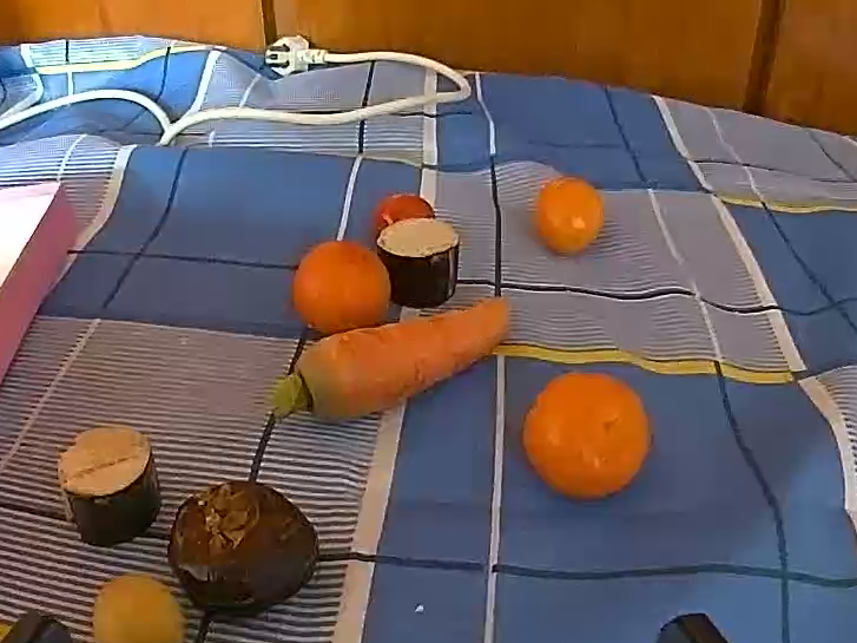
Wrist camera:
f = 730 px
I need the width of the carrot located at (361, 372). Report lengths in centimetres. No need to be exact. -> Best guess: 3 cm.
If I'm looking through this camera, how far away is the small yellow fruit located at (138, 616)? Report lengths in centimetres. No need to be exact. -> Estimated at 18 cm.
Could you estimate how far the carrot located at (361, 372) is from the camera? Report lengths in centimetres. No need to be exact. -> Roughly 24 cm.
